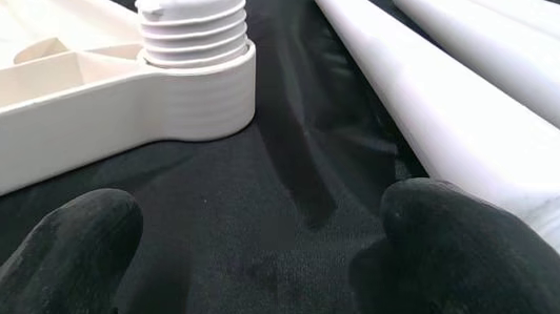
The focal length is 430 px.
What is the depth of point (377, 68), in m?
0.188
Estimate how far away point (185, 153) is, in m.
0.175
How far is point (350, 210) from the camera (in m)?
0.138
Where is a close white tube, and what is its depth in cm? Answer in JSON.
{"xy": [476, 140], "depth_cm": 11.8}
